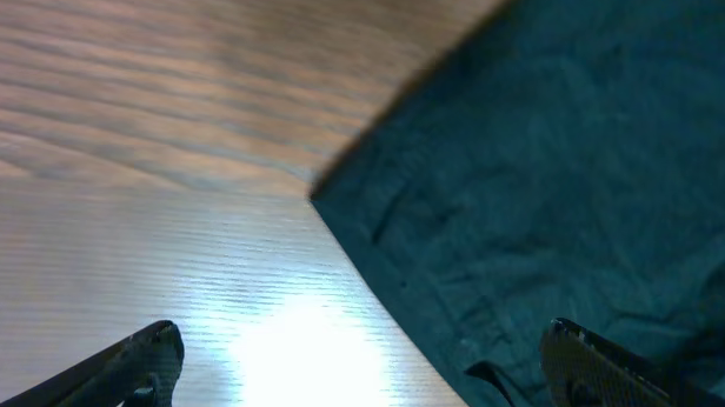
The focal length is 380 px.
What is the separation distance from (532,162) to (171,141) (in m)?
0.216

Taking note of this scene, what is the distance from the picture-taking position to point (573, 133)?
246mm

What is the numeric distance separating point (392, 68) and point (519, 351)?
0.667 ft

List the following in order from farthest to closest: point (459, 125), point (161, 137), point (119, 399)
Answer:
point (459, 125) → point (161, 137) → point (119, 399)

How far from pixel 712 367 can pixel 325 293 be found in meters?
0.287

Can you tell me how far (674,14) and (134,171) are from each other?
345 millimetres

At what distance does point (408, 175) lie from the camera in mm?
231

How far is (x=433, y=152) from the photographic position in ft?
0.759

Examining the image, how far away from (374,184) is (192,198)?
0.104m

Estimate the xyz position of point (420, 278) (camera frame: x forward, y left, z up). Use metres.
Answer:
(0.242, -0.037, -0.047)

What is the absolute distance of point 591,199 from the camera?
0.254 metres

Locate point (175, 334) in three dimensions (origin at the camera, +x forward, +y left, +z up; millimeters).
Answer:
(93, 46, -32)

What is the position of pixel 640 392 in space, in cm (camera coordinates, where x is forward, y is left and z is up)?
(6.4, -4.7, -3.2)

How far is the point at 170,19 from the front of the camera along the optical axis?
7.86 inches

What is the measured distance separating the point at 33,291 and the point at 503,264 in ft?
0.902

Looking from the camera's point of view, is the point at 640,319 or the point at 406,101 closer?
the point at 406,101

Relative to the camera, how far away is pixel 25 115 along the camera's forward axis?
0.640 ft

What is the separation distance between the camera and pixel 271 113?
8.44 inches

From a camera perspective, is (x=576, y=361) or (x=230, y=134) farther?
(x=230, y=134)

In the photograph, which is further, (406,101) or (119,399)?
(406,101)

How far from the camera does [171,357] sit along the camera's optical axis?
91mm

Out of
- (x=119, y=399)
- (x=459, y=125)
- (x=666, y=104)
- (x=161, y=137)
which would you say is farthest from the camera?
(x=666, y=104)

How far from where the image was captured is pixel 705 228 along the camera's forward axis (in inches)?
10.66
